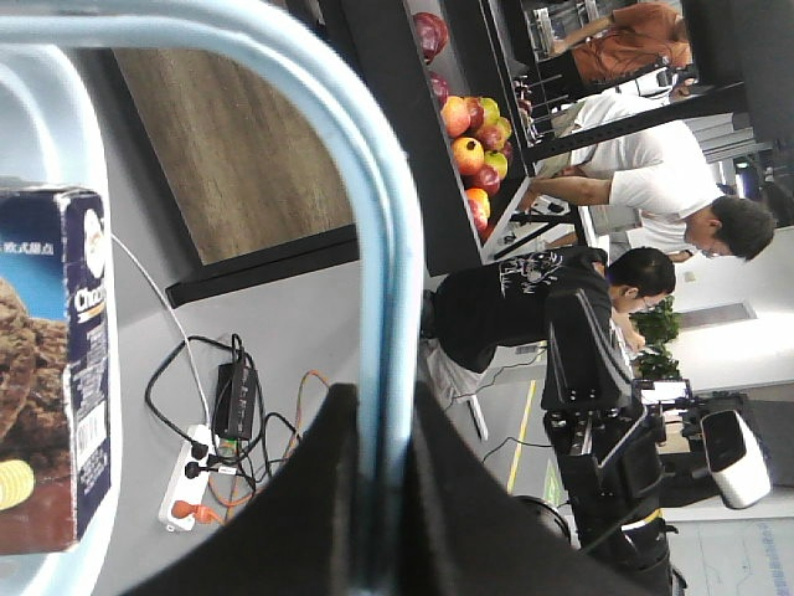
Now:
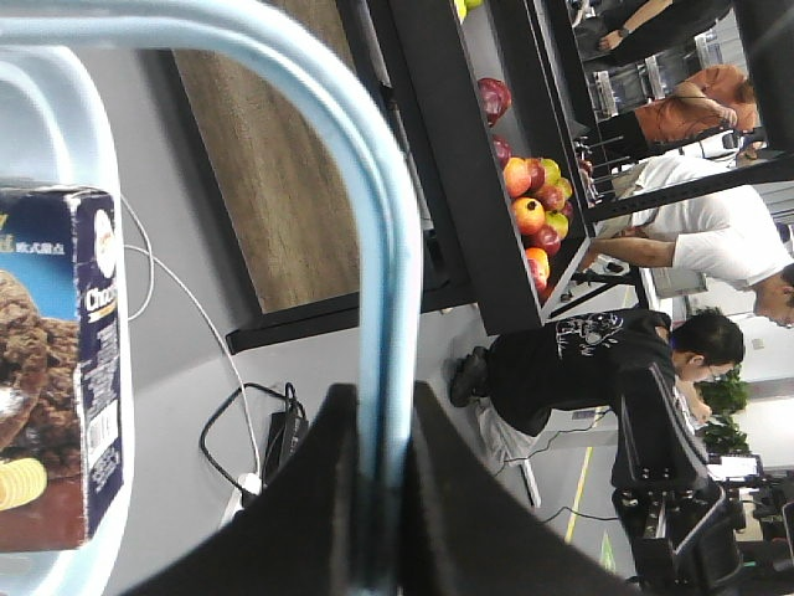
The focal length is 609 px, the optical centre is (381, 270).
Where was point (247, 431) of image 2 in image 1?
[194, 383]
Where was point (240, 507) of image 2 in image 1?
[191, 458]
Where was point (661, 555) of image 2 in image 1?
[587, 470]
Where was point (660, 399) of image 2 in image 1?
[586, 323]
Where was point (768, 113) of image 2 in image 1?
[699, 49]
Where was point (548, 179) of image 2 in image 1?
[488, 118]
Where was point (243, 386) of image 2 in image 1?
[188, 340]
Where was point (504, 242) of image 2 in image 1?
[444, 184]
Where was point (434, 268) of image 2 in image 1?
hidden
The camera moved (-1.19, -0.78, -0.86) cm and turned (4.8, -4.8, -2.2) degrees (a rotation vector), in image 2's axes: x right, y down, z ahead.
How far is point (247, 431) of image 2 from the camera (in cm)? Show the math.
Match in image 1: (194, 383)
Lens distortion: small
With the camera's turn undone = (194, 383) rotated by (-4.8, 4.8, 2.2) degrees = (241, 427)
Disparity in x = 241 - 247 = -6 px, too small to triangulate
Depth by eye ≈ 145.1 cm
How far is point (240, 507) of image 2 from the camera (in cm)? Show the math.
Match in image 1: (191, 458)
Lens distortion: small
With the camera's turn undone = (191, 458) rotated by (-4.8, 4.8, 2.2) degrees = (233, 504)
Disparity in x = 233 - 240 = -7 px, too small to triangulate
Depth by eye ≈ 139.1 cm
